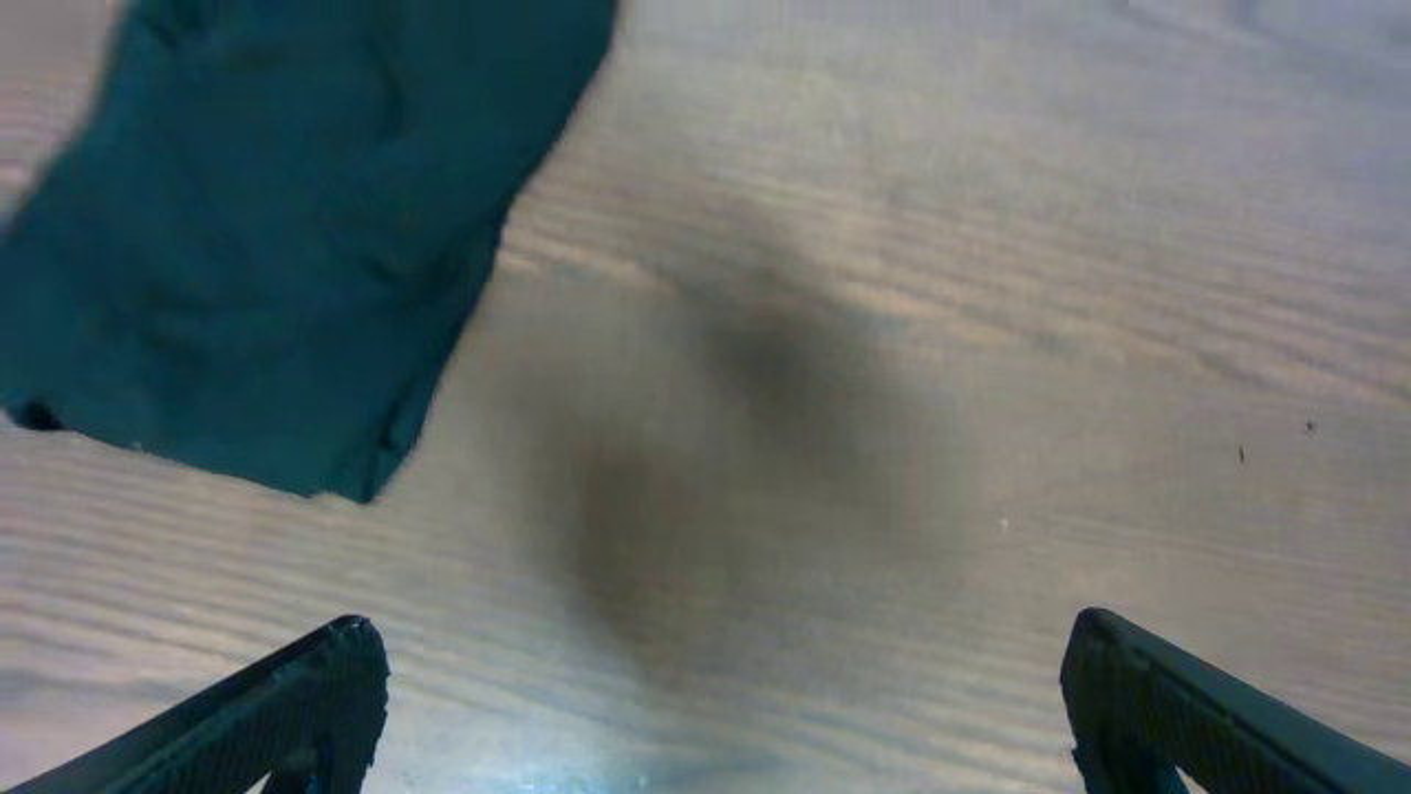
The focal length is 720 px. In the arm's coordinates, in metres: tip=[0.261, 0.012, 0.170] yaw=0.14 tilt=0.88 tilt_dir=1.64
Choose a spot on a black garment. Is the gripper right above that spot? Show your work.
Black garment: pixel (289, 221)
Going straight down, the gripper lands at: (668, 692)
Offset right in the picture: about -0.154 m
Offset up in the picture: about 0.168 m
Picture right, in the arm's axes = (cos(yaw), sin(yaw)) = (cos(0.14), sin(0.14)) = (0.990, 0.140)
Picture up, in the arm's axes = (-sin(yaw), cos(yaw)) = (-0.140, 0.990)
Move = offset right * picture right + offset up * picture up = -0.154 * (0.990, 0.140) + 0.168 * (-0.140, 0.990) = (-0.176, 0.145) m
Goal = tip + move = (0.261, 0.012) + (-0.176, 0.145) = (0.085, 0.157) m
Length of the move = sqrt((-0.176)^2 + 0.145^2) = 0.228 m
Lined up (within 0.02 m)? 0.228 >= 0.02, so no
